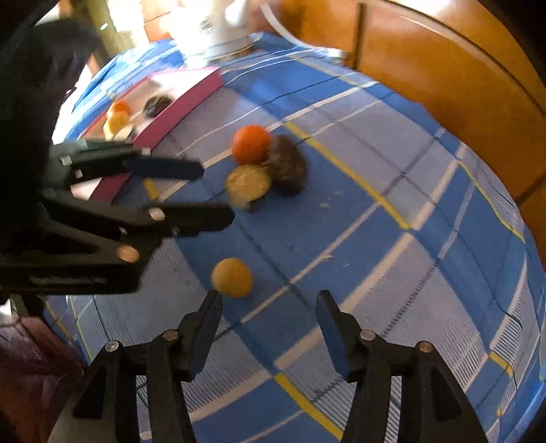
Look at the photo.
Order the point at <289, 367> and the orange at <250, 144> by distance to the camera: which is closest?

point at <289, 367>

Order the point at <173, 181> and the small yellow fruit at <232, 277> by distance to the camera: which is closest?

small yellow fruit at <232, 277>

Order the point at <104, 165> and the point at <357, 241> by distance to the camera: which is closest?

point at <104, 165>

Order the point at <246, 66> and the point at <173, 296> by distance to the camera: which is closest?

point at <173, 296>

Quick one: depth of the point at <155, 205>? (Unit: cm) Digits only.

8.8

